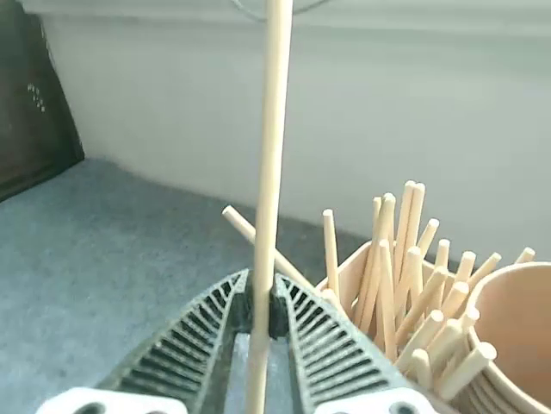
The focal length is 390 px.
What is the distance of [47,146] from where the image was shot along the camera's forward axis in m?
0.626

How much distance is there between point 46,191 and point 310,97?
471 millimetres

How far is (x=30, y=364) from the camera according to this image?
14.24 inches

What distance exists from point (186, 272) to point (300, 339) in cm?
38.1

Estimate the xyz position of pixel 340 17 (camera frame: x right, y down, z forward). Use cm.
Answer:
(4.8, -16.7, 34.4)

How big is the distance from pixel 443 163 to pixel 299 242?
19.3 centimetres

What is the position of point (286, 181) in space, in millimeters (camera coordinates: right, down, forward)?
(1, -34, 505)

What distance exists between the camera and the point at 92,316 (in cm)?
40.8

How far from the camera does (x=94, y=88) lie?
588mm

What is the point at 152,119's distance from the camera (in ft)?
1.845

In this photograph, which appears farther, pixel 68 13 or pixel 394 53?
pixel 68 13

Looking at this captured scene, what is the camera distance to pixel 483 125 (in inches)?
14.21

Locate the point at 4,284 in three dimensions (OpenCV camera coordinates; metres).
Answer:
(-0.329, 0.090, 0.454)

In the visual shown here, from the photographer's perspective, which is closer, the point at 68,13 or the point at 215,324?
the point at 215,324

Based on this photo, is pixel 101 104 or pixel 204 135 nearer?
pixel 204 135

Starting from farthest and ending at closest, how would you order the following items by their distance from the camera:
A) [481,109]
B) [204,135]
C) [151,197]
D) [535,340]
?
[151,197] → [204,135] → [481,109] → [535,340]

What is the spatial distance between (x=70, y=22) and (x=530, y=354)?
0.638 metres

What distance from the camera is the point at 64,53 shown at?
1.900 feet

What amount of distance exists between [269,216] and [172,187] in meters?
0.531

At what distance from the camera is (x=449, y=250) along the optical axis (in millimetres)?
442

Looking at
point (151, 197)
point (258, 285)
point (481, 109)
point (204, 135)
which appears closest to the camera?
point (258, 285)

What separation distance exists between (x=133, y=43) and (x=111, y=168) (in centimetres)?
25.4

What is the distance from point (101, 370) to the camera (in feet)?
1.161
